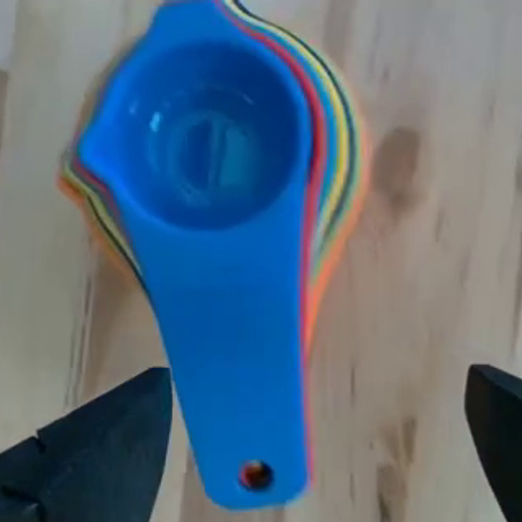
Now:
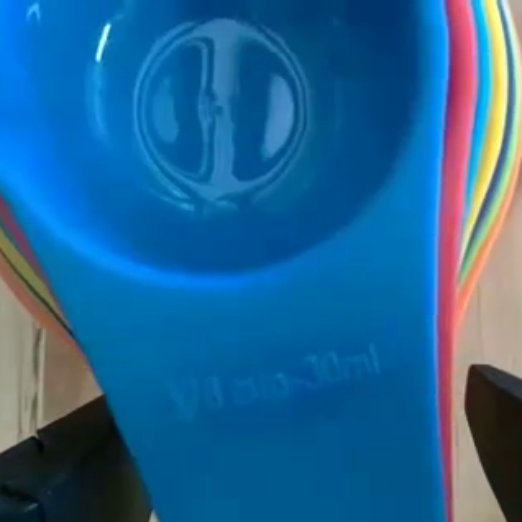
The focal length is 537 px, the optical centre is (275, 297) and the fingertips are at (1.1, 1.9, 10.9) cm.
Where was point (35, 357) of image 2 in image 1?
[83, 325]
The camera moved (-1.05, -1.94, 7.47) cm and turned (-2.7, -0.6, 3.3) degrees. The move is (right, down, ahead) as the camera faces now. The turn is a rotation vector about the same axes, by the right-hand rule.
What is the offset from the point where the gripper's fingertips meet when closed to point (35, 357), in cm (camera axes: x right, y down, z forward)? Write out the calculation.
Same point in image 1: (83, 325)
Lens distortion: small
With the camera's turn undone = (83, 325) rotated by (2.7, 0.6, -3.3) degrees = (91, 310)
Parallax in x = 91 - 35 = 56 px
Pixels from centre = 91 - 275 = -184 px
Depth = (focal length · move right - pixels from centre · move ahead) / parallax = (537 · (-1.05) - (-184) · 7.47) / 56 = (-563.85 - (-1374.48)) / 56 = 810.63 / 56 = 14.5 cm
Right of the camera = (x - centre x) · depth / focal length = (35 - 275) · 14.5 / 537 = -6.5 cm
Down from the camera = (y - centre y) · depth / focal length = (357 - 297) · 14.5 / 537 = 1.6 cm
Offset = (right, down, depth) - fingertips = (-6.5, 1.6, 14.5) - (1.1, 1.9, 10.9) = (-7.6, -0.3, 3.6) cm
Is that point where the fingertips would close? no
